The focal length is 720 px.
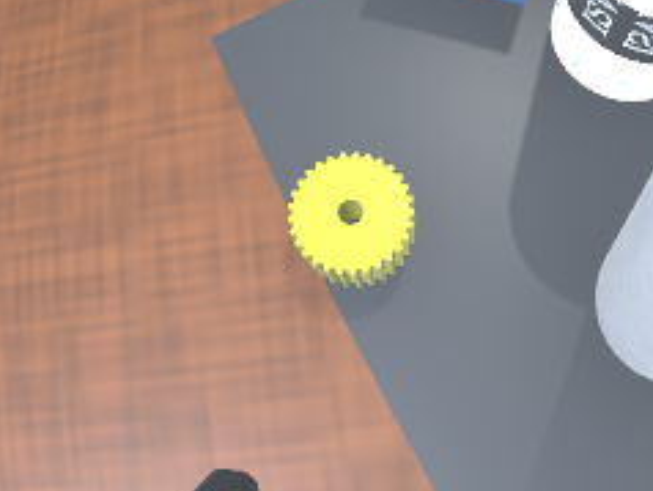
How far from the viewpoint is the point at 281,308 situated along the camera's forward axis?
0.231 metres

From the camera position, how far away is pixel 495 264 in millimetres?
225

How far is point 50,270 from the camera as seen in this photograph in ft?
0.806

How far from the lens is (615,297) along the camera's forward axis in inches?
7.03

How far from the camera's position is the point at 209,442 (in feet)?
0.737

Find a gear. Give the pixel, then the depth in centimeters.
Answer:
(347,198), 21.4 centimeters

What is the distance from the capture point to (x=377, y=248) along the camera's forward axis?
0.210 m
